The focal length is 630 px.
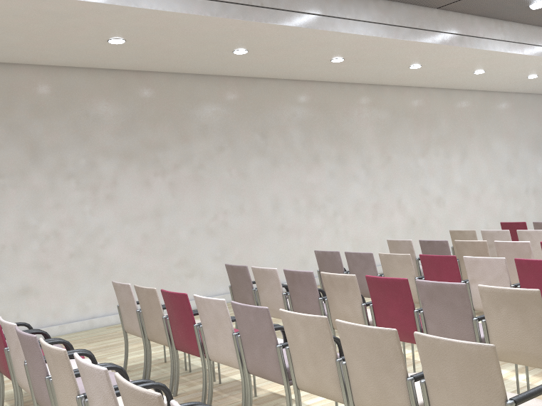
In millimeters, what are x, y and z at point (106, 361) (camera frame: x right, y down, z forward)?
(-1696, 1639, 6669)

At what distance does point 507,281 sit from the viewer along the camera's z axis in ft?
17.6

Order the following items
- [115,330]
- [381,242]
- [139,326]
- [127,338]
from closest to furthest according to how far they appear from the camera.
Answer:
[139,326], [127,338], [115,330], [381,242]

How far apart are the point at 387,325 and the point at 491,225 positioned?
31.2 ft

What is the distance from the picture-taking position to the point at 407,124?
39.9 ft

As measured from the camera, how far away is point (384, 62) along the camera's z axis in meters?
9.69

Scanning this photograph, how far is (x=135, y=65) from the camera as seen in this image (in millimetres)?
8702

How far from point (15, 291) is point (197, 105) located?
3.64m

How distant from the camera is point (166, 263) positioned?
30.3ft

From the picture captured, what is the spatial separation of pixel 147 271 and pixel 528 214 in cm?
935

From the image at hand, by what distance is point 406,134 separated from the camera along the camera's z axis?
12.2 metres

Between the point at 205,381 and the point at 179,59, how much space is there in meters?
4.94

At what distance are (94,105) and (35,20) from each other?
2388mm

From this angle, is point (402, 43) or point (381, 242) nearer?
point (402, 43)

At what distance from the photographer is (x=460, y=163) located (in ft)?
42.8

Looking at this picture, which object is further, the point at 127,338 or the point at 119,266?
the point at 119,266

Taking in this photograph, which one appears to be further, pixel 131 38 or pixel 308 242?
pixel 308 242

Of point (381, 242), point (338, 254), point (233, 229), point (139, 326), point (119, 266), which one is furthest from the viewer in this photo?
point (381, 242)

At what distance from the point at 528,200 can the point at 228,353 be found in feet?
38.5

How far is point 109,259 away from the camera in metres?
8.75

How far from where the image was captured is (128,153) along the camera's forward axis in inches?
353

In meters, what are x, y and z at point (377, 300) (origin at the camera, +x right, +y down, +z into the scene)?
(0.83, 0.77, 4.95)

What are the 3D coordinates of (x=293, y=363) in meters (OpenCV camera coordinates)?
(0.14, 0.98, 3.88)
